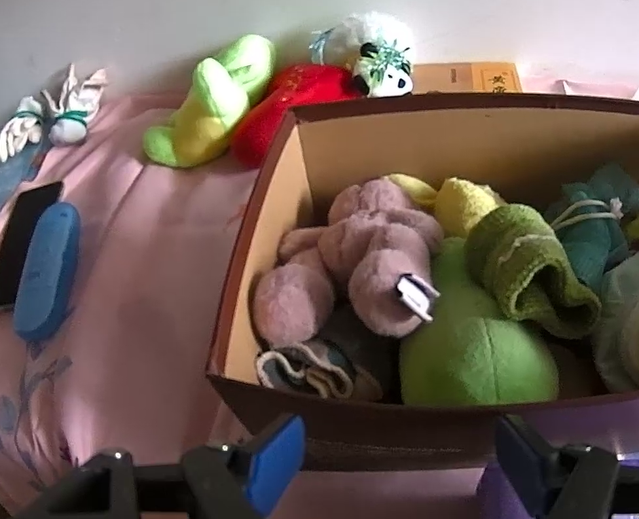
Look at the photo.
Estimate the camera's range to the phone located at [20, 243]. Tell me briefly. Somewhere near 47.0 centimetres.
Please give distance of the lime plush located at [213, 106] from the phone located at [20, 243]. Tell me briefly. approx 26.1 centimetres
I want to know how far the mauve plush located at [370, 256] is from the brown cardboard box located at [626, 420]. Answer in a sentence. It comes to 13.4 centimetres.
Say which is more distant from the camera: the mauve plush located at [370, 256] or the small panda toy located at [377, 53]. Answer in a sentence. The small panda toy is further.
From where this photo was taken, how far away is the spot at [186, 411]? Answer in a sentence. It's roughly 31.7 centimetres from the lens.
Which is the closer of the two, the teal cloth located at [593, 224] or the green plush located at [475, 361]? Answer in a sentence. The green plush is nearer the lens.
